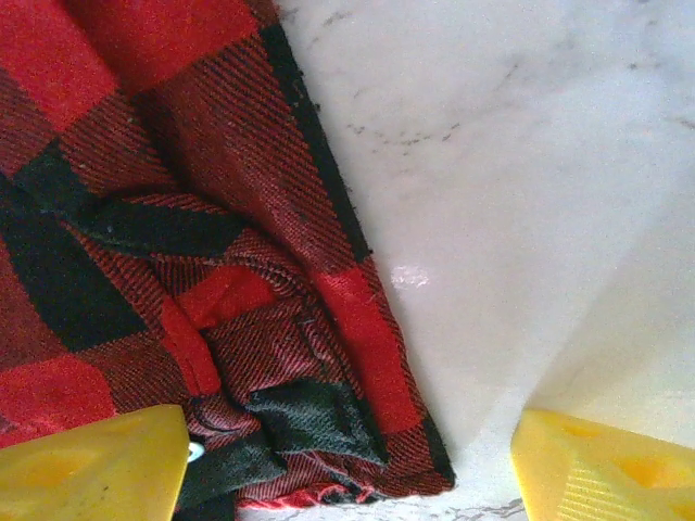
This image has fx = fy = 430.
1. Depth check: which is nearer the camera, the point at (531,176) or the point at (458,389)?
the point at (531,176)
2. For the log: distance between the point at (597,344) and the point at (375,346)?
4.0 centimeters
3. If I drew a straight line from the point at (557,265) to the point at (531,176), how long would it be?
1.6 centimeters
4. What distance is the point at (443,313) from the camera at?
8.1 centimeters
